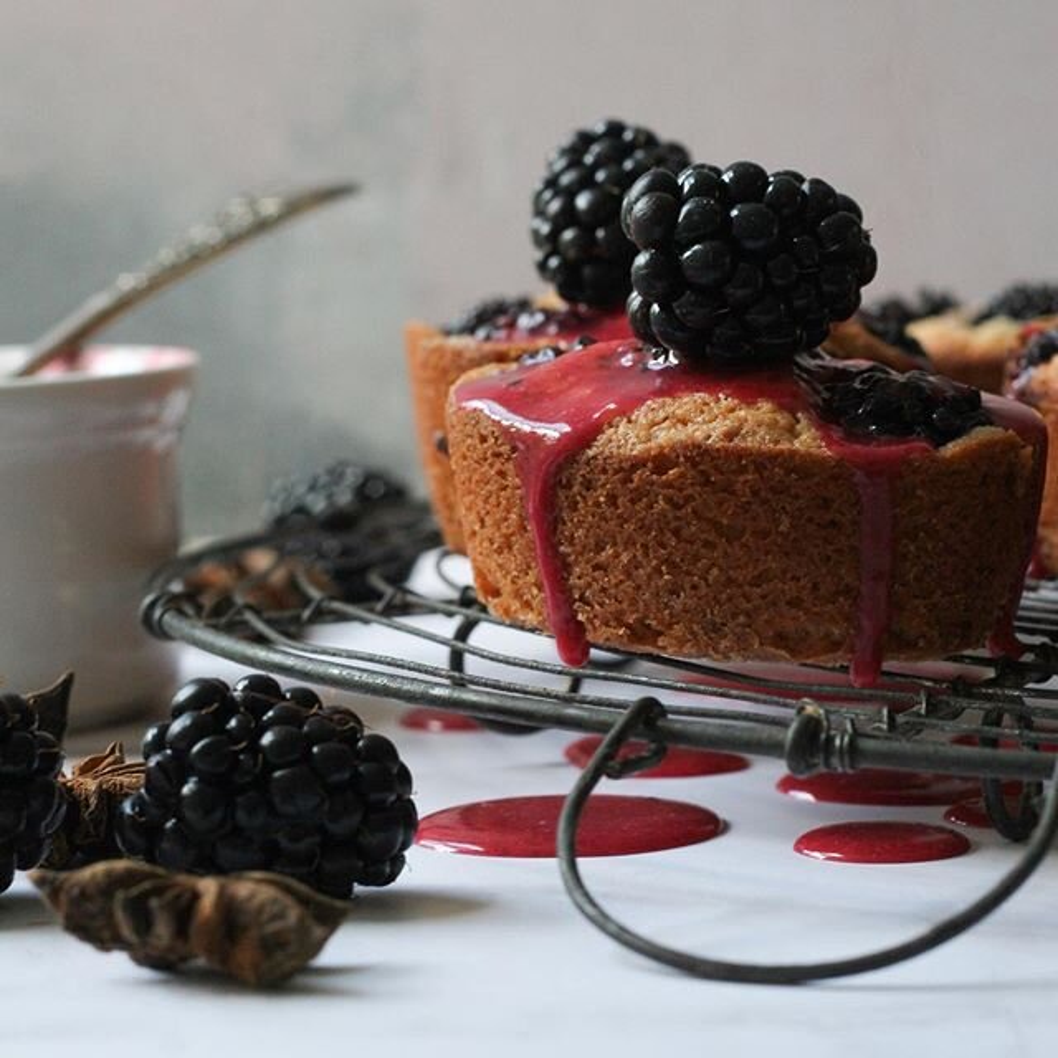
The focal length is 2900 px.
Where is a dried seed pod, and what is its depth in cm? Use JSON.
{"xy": [195, 916], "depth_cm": 28.9}
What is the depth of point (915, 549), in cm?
34.0
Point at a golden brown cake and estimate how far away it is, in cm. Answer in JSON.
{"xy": [741, 511], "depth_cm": 34.1}
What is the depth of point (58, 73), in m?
0.581
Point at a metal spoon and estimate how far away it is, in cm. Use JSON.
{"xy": [176, 266], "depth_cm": 44.3}
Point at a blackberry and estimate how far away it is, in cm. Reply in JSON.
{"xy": [268, 791], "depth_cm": 30.7}
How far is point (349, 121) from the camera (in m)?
0.604
